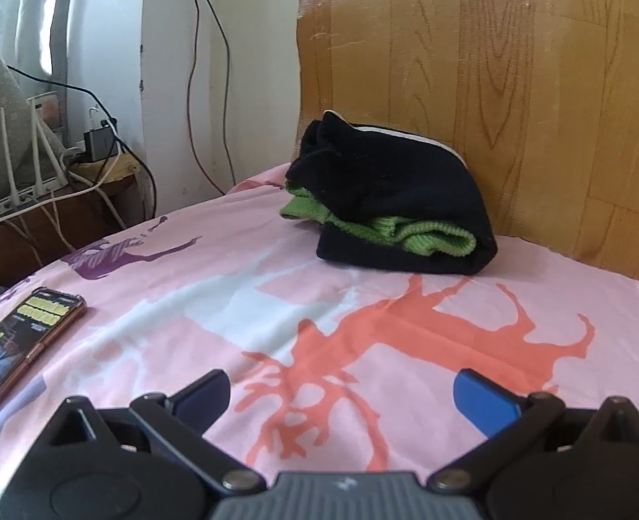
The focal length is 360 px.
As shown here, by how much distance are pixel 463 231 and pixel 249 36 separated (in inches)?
18.87

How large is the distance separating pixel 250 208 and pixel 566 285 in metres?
0.357

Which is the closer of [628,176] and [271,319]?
[271,319]

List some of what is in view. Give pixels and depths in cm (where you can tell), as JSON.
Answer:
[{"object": "pink sheet", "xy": [223, 267], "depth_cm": 29.4}, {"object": "wooden headboard", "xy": [553, 104], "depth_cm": 31.4}, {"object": "router", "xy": [38, 192]}]

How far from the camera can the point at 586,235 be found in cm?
33.9

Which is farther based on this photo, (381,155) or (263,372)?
(381,155)

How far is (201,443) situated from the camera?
0.227 ft

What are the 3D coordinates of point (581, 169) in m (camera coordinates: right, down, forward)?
(0.297, -0.111, 0.321)

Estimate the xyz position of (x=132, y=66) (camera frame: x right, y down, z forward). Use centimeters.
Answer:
(-31.4, -32.4, 47.2)

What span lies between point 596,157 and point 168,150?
62.9 cm

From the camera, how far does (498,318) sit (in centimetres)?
23.0

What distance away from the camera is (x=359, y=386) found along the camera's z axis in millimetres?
177

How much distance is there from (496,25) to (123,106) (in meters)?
0.573

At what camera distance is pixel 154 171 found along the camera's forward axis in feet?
1.812

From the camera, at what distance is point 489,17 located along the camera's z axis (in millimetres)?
313

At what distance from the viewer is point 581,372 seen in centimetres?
17.2

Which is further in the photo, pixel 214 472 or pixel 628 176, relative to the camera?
pixel 628 176

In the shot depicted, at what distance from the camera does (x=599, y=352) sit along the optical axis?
0.616ft
